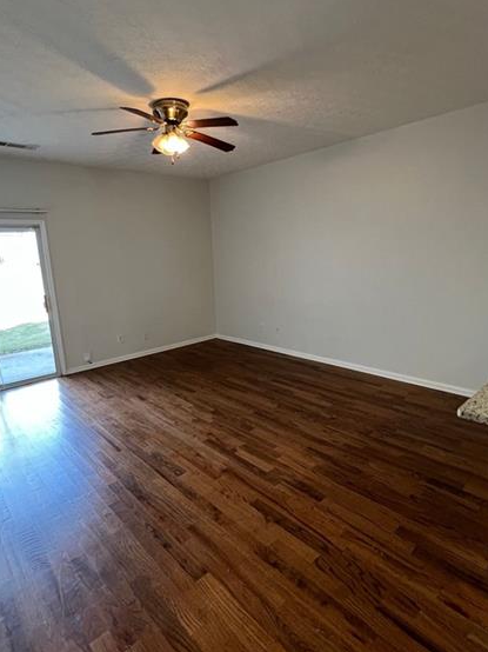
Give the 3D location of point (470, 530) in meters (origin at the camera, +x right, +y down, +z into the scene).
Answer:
(1.20, 1.10, 1.92)

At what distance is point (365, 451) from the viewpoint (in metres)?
2.68

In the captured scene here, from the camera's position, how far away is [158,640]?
1344 mm

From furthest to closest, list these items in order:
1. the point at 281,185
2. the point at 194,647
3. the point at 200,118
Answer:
the point at 281,185 → the point at 200,118 → the point at 194,647

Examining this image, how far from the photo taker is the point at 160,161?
4409 millimetres

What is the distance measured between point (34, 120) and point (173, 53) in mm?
1600

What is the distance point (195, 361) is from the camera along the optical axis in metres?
4.99

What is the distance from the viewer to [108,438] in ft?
9.49

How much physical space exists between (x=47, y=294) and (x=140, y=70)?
3088 millimetres

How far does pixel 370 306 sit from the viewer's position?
4.20 meters

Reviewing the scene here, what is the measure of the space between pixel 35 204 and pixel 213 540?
4.22 metres

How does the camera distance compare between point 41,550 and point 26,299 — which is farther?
point 26,299

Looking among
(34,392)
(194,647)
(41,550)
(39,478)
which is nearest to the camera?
(194,647)

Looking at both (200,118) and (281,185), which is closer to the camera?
(200,118)

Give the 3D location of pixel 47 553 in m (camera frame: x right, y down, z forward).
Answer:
(-1.06, 1.23, 1.75)

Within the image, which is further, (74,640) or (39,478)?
(39,478)

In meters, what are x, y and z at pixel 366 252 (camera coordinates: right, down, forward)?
(1.39, -0.84, 4.14)

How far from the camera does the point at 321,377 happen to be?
4225mm

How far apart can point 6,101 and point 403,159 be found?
3.59 metres

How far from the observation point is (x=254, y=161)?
4.75 metres

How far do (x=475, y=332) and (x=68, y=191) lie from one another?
4.90 m

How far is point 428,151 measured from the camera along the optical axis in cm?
354

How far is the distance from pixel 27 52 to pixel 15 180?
8.19 ft
